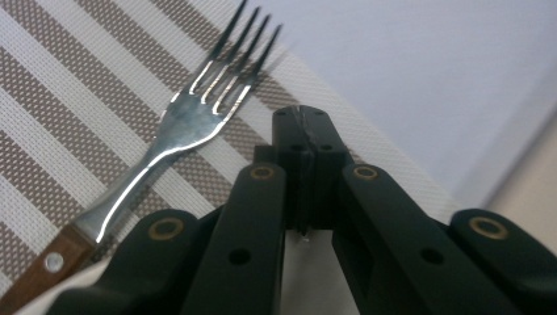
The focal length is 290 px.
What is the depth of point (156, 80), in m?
0.124
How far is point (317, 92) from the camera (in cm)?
12.9
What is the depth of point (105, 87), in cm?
12.1
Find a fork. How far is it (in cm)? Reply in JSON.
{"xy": [204, 105], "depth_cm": 12.3}
